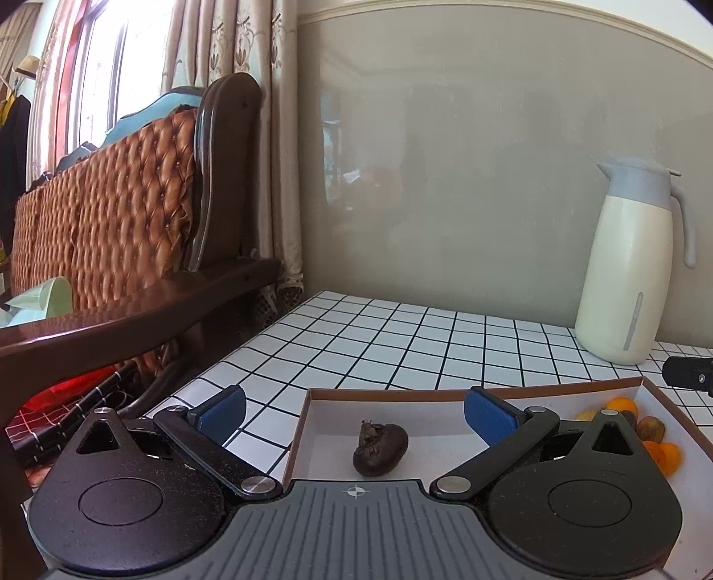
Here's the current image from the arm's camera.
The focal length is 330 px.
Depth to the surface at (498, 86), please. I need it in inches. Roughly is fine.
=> about 16 in
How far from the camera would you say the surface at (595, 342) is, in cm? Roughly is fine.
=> about 37 cm
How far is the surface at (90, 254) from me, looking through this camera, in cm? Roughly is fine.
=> about 56 cm
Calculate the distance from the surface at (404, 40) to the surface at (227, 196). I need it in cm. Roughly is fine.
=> about 41 cm
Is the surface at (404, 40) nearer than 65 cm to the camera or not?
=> yep
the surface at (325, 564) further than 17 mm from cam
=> yep
